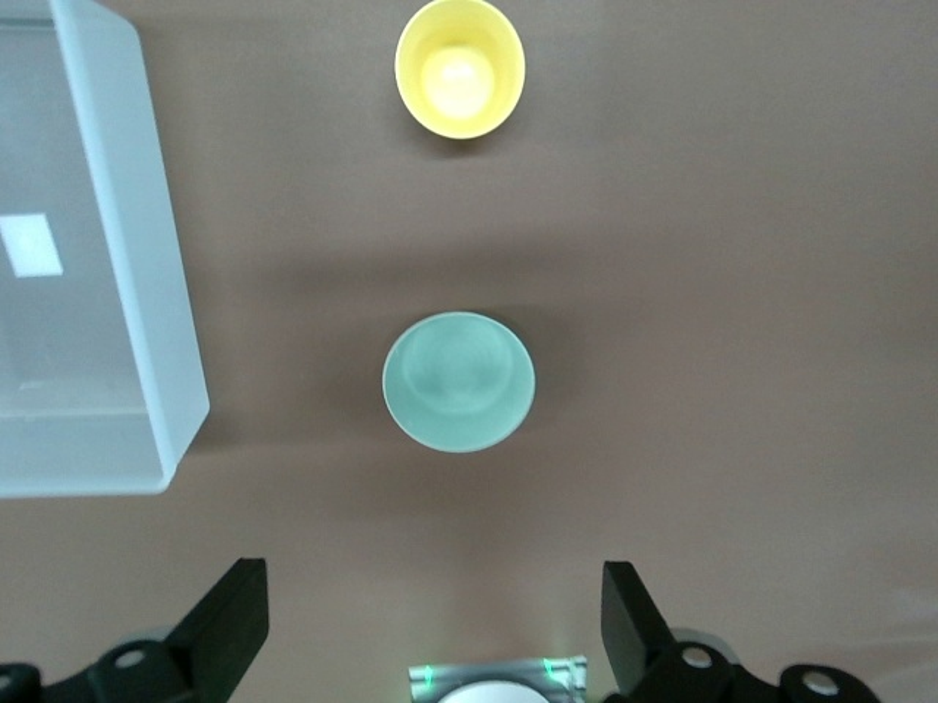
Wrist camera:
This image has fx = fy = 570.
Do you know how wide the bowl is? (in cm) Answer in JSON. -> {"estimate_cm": 12.7}
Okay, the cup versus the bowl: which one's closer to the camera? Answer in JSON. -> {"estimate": "cup"}
